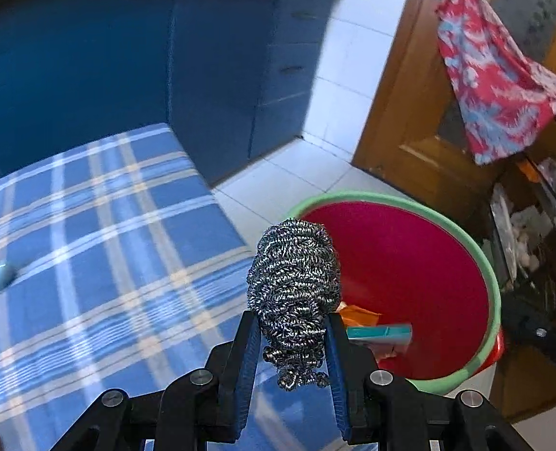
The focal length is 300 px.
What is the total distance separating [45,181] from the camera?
254 millimetres

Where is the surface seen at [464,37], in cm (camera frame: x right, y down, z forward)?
(57.8, -61.4, 67.2)

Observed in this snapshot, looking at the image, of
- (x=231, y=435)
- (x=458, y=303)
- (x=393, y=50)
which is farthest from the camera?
(x=393, y=50)

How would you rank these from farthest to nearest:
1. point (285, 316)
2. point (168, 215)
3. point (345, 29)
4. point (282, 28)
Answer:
1. point (345, 29)
2. point (282, 28)
3. point (168, 215)
4. point (285, 316)

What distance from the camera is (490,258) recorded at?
0.781 metres

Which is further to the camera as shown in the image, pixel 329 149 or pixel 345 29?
pixel 329 149

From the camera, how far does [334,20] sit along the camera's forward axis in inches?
40.58

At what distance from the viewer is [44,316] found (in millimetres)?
160

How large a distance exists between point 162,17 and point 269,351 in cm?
71.6

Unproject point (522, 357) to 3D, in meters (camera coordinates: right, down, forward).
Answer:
(0.747, 0.394, 0.614)

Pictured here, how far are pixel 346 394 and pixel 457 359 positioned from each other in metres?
0.263

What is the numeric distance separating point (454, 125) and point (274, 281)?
3.846ft

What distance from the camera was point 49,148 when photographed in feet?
1.562

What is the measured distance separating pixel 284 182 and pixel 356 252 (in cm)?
84.7

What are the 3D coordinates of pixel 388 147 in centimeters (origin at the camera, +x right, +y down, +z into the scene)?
(47.5, -34.7, 120.3)

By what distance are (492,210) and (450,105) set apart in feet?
1.502

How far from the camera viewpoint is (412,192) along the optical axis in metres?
1.246

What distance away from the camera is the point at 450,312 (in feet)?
1.049

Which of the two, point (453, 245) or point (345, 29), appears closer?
point (453, 245)

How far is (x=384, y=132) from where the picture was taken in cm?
117.5

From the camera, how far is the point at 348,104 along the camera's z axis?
4.041ft

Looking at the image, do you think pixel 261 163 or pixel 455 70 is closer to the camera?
pixel 455 70

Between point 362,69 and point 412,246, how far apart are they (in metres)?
1.024
